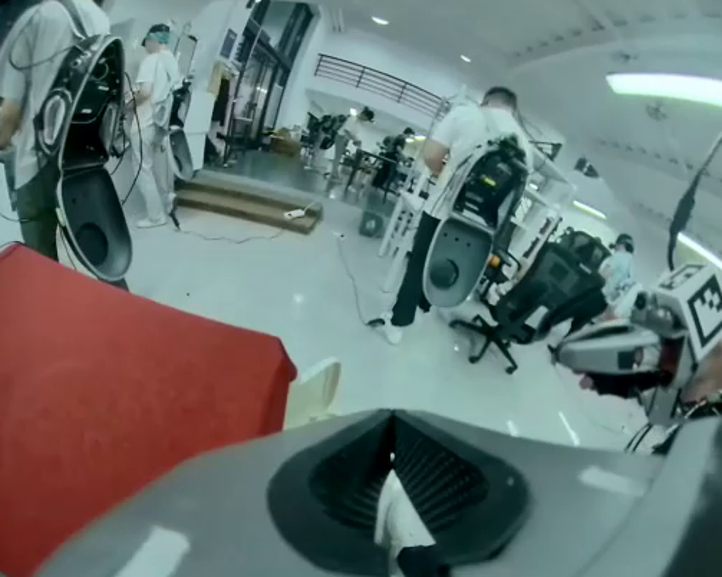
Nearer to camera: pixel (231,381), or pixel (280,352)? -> pixel (231,381)
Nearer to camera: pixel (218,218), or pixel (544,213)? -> pixel (218,218)
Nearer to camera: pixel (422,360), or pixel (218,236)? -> pixel (422,360)
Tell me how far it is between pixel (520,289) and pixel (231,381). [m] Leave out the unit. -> 1.48
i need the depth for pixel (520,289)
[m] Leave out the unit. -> 1.14
